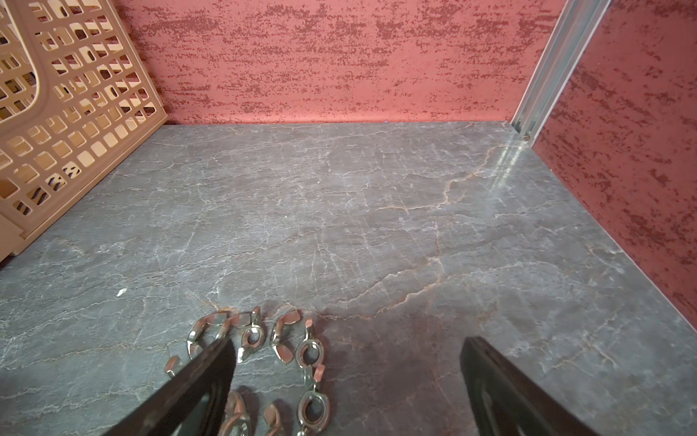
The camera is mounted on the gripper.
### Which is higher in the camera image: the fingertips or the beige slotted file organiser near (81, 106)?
the beige slotted file organiser near (81, 106)

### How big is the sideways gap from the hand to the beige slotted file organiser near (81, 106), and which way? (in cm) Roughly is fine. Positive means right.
-32

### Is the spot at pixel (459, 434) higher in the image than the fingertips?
no

